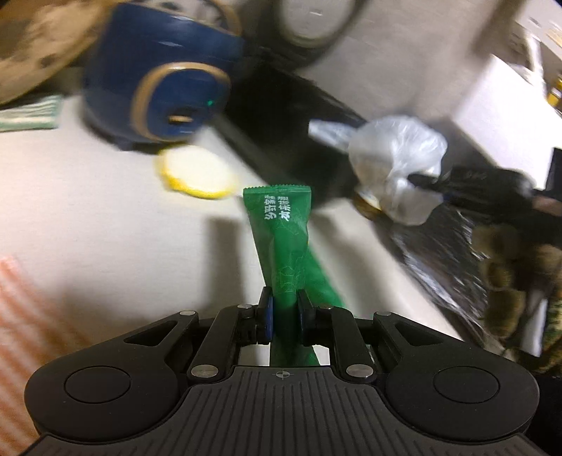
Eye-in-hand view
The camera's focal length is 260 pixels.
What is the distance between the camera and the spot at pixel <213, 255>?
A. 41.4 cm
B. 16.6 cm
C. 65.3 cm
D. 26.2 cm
D
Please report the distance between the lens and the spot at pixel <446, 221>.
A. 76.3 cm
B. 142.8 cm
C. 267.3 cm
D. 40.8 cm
D
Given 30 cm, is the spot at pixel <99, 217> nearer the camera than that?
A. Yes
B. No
A
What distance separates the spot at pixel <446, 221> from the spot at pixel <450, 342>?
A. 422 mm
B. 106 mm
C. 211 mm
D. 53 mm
A
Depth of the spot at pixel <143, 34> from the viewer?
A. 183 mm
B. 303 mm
A
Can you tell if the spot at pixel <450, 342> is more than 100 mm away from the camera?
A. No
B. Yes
A
